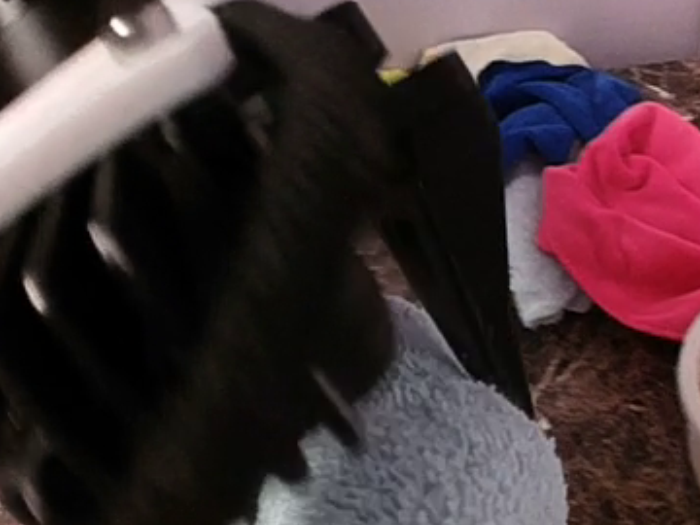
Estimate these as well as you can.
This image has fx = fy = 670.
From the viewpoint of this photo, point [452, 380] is 4.5 in away.
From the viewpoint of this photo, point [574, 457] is 13.3 in away.
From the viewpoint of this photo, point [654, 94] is 22.4 in away.
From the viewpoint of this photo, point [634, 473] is 12.8 in away.
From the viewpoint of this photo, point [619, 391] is 14.2 in away.
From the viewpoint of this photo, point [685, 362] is 11.0 in away.
